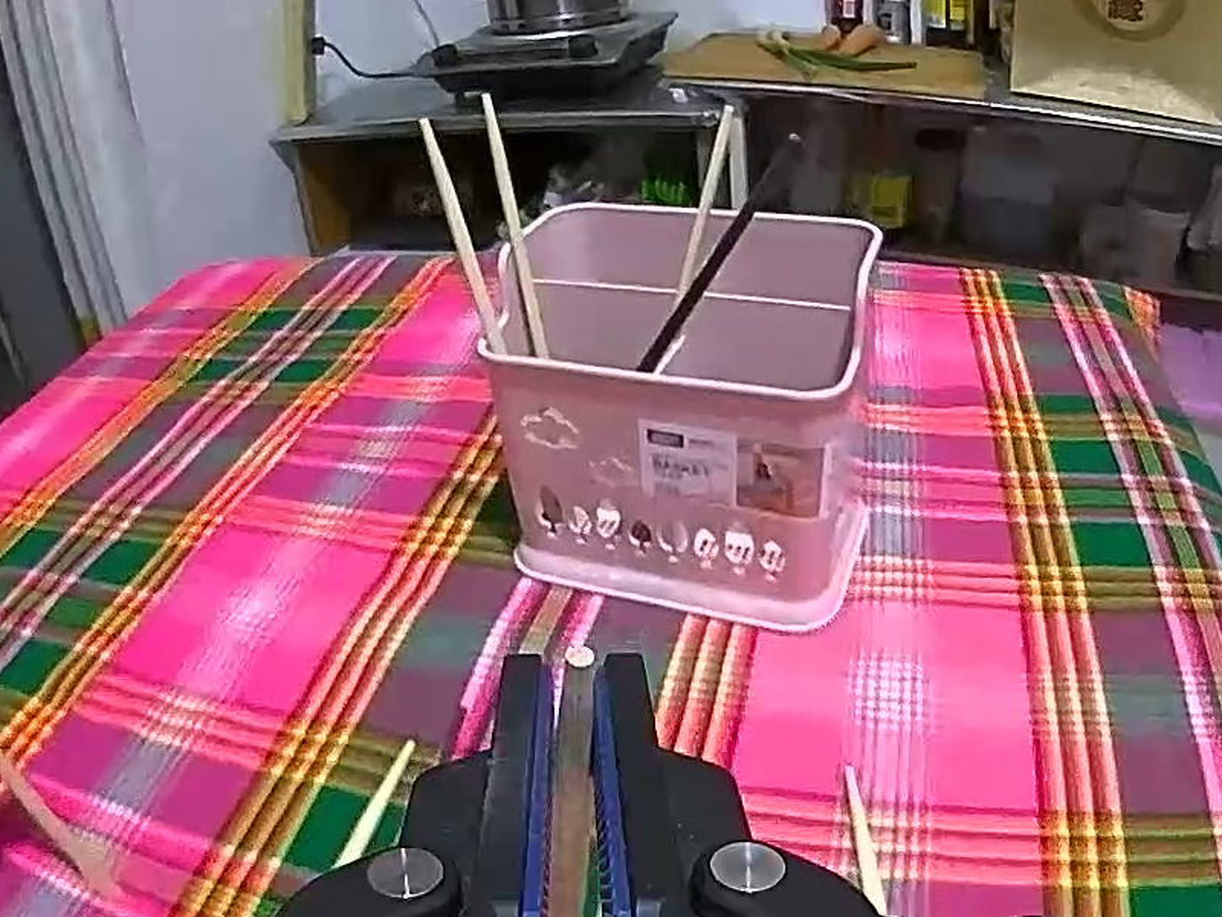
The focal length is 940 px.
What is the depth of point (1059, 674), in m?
0.322
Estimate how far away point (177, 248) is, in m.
1.315
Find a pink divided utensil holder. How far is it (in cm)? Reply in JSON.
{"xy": [700, 482], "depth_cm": 35.3}
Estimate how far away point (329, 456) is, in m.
0.521
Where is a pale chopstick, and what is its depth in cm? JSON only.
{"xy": [488, 324], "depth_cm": 37.3}
